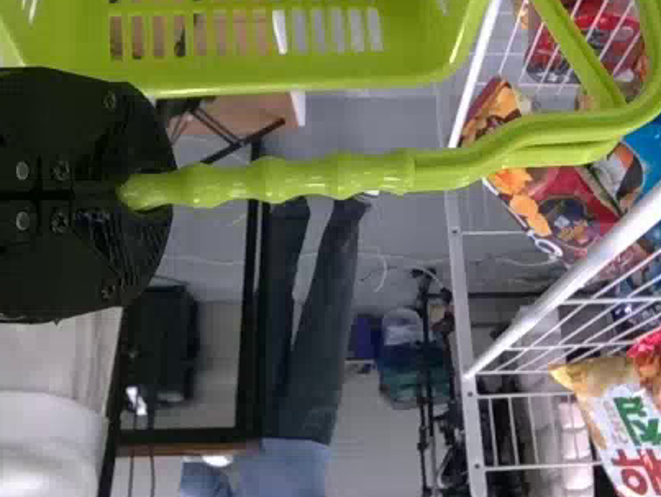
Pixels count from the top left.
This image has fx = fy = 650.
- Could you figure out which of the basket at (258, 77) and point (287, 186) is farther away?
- The basket at (258, 77)
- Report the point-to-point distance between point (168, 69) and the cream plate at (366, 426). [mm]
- Not in frame
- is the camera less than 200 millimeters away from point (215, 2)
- No
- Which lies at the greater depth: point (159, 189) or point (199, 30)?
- Point (199, 30)
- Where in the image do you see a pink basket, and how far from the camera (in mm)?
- Not in the image
